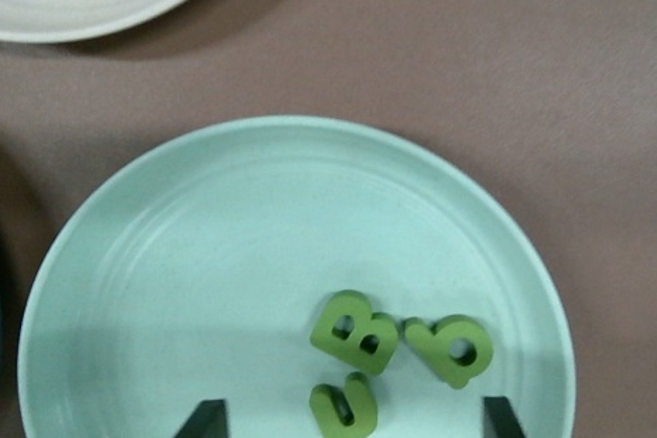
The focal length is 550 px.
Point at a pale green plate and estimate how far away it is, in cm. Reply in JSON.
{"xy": [219, 242], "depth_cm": 21.3}
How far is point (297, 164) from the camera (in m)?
0.20
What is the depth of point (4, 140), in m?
0.21
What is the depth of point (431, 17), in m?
0.20
